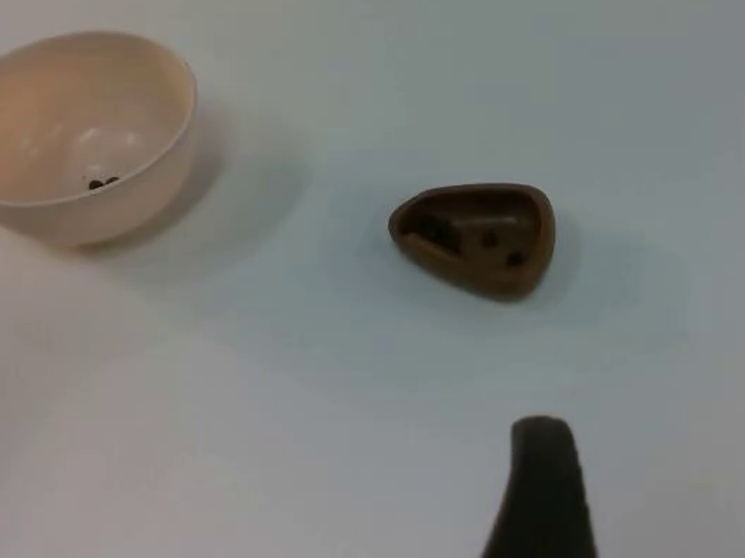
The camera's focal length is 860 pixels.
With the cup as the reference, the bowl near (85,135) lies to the left in the picture.
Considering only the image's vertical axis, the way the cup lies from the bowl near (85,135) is down.
